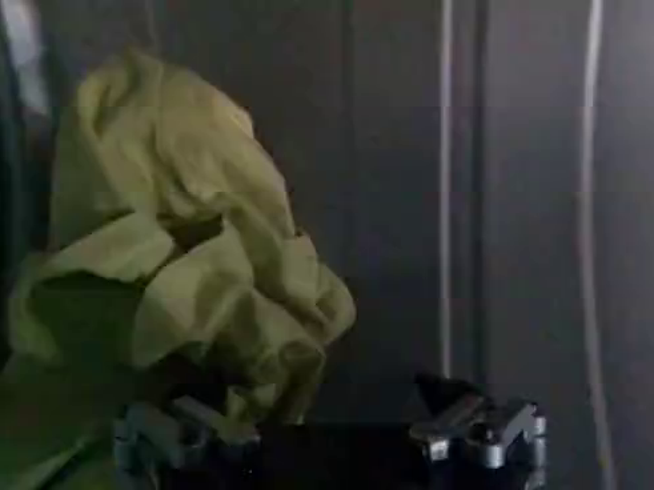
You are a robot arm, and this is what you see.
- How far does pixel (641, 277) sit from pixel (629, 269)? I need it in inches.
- 0.2 inches.
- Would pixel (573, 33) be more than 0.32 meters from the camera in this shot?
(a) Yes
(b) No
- (b)
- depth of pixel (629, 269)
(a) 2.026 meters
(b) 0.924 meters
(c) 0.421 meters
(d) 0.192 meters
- (d)
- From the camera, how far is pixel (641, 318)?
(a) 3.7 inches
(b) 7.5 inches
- (b)
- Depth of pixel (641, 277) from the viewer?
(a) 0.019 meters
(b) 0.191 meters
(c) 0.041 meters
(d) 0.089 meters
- (b)
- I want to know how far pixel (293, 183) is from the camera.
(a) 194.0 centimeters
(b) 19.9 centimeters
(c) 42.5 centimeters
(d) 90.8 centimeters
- (b)
